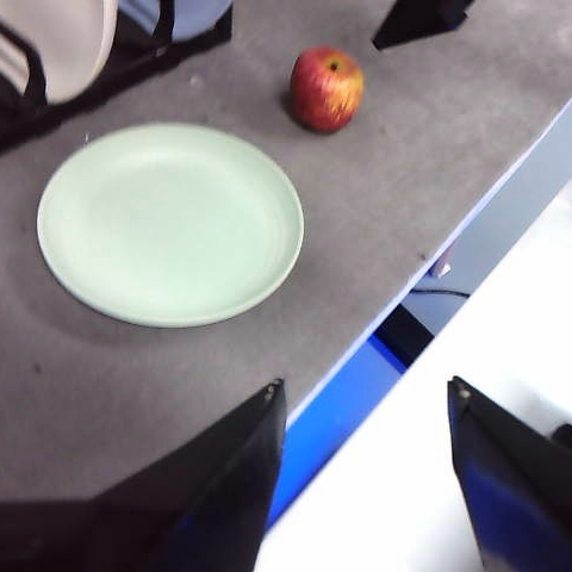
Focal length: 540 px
The forward offset of the apple at <325, 80> from the gripper's fingertips along the tool axis is 43.7 cm.
The straight-line distance between the gripper tips and the green plate at <172, 223> is 36.9 cm.
Pointing the fingers straight at the apple at <325, 80> calls for a shift of 4.0 cm left and 7.5 cm up.
